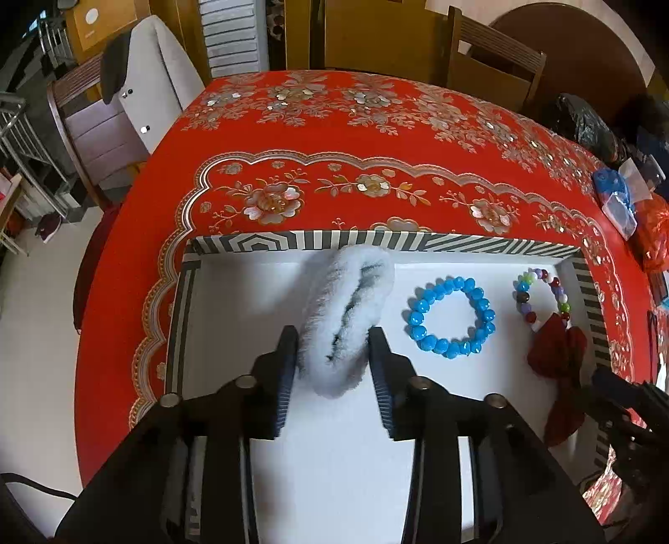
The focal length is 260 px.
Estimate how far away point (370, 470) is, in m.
0.119
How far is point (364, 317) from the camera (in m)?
0.112
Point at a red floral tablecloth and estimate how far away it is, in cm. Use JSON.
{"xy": [356, 138], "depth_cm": 24.0}
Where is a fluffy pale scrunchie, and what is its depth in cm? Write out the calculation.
Position in the image: (347, 301)
Edge pixels: (308, 307), (370, 328)
Span in pixels = √((370 - 308)² + (328 - 307)²) = 65 px
True span ≈ 2.9 cm
Distance = focal length · true span / span in pixels = 260 · 2.9 / 65 = 11.6 cm
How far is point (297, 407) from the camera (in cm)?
13.4
